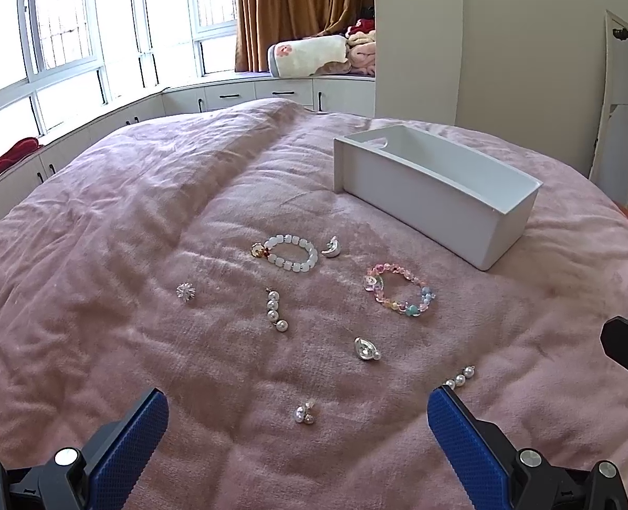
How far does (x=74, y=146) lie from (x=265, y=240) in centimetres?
161.2

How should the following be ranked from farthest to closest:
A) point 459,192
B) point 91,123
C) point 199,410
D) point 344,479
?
point 91,123
point 459,192
point 199,410
point 344,479

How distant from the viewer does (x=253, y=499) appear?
188mm

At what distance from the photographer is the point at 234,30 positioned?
6.758 ft

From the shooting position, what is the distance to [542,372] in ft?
0.884

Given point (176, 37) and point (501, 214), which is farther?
point (176, 37)

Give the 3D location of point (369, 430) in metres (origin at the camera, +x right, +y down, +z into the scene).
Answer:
(0.049, 0.146, 0.240)

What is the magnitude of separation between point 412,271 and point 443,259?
55 mm

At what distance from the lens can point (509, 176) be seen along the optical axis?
0.444 meters

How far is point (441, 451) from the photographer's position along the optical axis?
0.224m

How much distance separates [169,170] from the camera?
0.551 metres

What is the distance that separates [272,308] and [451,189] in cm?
26.2

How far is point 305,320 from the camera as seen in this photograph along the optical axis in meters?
0.328

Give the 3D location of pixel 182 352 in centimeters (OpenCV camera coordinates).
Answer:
(-12.5, 9.1, 27.9)

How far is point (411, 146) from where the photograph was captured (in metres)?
0.584

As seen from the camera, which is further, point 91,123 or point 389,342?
point 91,123

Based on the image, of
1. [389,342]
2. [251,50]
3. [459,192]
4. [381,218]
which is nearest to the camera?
[389,342]

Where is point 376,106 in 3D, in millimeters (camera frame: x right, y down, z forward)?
(302, -716, 1405)

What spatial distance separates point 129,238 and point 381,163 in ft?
1.224

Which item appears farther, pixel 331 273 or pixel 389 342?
pixel 331 273

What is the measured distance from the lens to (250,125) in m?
0.731

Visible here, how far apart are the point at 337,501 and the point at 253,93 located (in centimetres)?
206.5

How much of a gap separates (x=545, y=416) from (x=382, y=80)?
4.783ft
